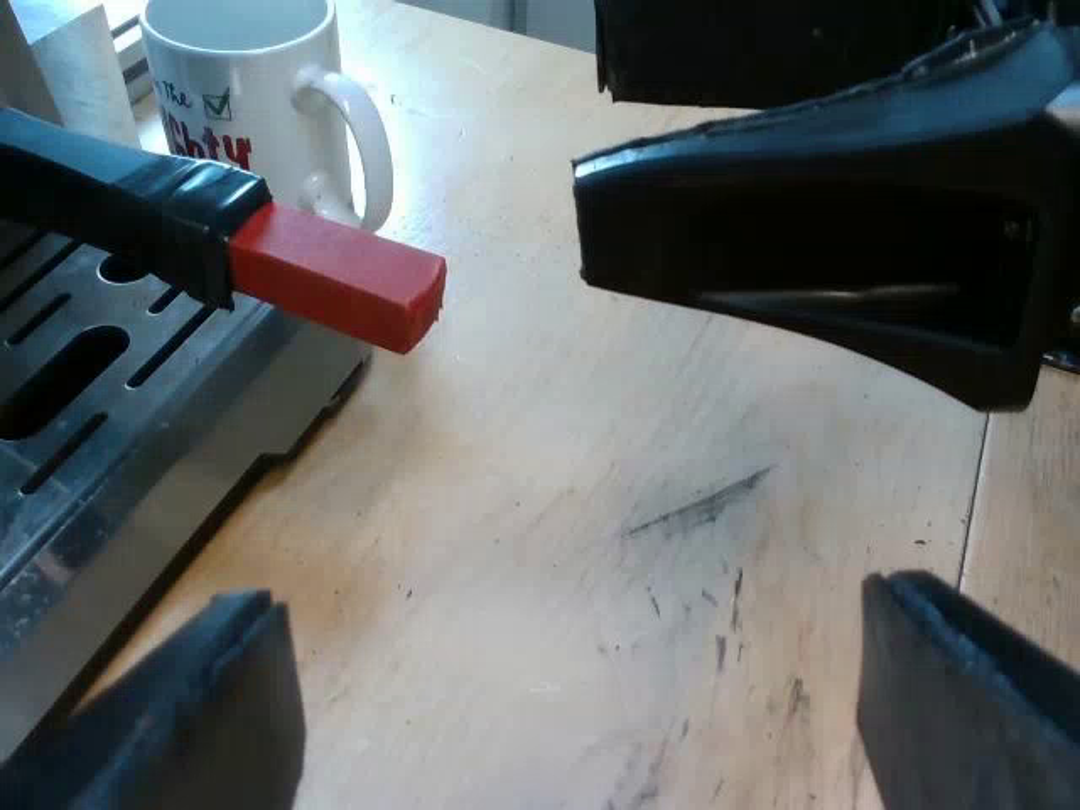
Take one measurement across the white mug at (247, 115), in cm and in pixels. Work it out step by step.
Physical size ≈ 9.7 cm
Opposite edges: (162, 115), (378, 115)
Size in pixels = 378 - 162 = 216 px
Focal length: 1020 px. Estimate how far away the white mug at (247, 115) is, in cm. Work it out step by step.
Distance = focal length × physical size / size in pixels = 1020 × 9.7 / 216 = 45.8 cm
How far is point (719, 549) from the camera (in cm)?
37.6
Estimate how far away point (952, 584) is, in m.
0.372
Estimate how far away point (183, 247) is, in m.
0.232
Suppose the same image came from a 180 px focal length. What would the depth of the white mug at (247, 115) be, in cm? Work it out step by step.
Distance = focal length × physical size / size in pixels = 180 × 9.7 / 216 = 8.1 cm
